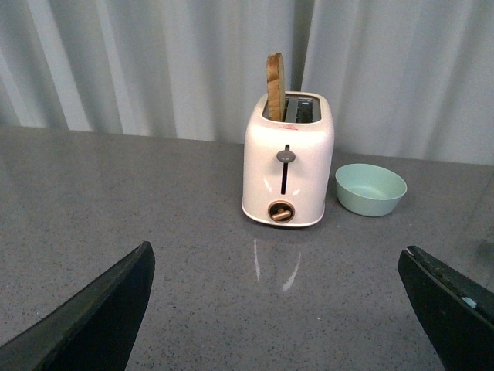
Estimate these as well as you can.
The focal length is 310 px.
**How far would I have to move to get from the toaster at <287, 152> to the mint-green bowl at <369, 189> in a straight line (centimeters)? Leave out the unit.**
27.1

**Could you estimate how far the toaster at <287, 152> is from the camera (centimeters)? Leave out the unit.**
39.0

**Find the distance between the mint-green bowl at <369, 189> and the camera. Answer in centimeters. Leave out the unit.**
58.5

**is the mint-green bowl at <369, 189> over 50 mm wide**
yep

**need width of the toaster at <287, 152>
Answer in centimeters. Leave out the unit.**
12.2

